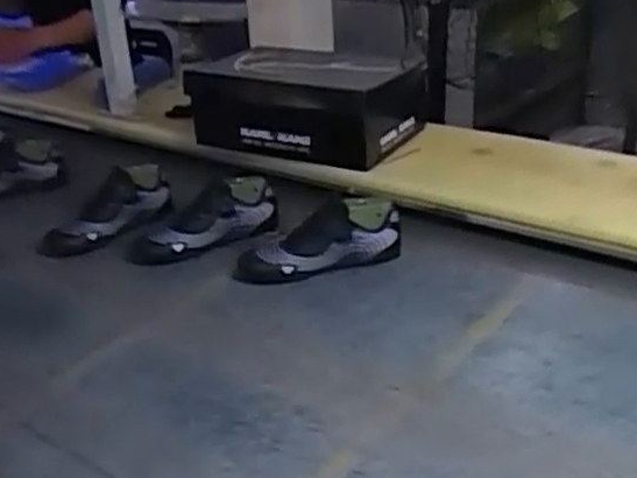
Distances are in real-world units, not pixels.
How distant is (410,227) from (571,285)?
237mm

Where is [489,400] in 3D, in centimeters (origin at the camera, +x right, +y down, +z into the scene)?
(18.1, 17.1, 88.3)

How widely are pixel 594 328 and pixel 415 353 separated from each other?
0.756ft

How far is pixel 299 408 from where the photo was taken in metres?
0.89

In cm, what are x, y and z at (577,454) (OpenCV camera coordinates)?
(25.1, 20.9, 81.4)

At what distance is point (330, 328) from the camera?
102.0cm

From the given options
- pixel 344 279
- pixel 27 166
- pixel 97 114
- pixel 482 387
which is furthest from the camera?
pixel 97 114

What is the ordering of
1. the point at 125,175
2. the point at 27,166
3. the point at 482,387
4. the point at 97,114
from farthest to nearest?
the point at 97,114
the point at 27,166
the point at 125,175
the point at 482,387

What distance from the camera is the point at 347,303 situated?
108.2 cm

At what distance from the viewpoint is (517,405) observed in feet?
2.89

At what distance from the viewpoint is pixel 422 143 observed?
1394 mm

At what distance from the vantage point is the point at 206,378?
924 millimetres

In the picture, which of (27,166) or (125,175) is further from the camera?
(27,166)

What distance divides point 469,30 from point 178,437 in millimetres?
1370

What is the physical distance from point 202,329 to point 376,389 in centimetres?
25.1

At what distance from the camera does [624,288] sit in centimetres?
109.7

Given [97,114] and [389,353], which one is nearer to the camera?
[389,353]

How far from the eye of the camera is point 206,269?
1143mm

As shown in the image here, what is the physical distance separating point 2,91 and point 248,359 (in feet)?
4.00

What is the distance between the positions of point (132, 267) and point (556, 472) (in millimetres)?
654

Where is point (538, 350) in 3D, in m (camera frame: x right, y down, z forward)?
(0.253, 0.128, 0.966)

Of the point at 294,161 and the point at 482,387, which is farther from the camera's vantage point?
the point at 294,161

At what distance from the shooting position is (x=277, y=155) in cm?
134.7
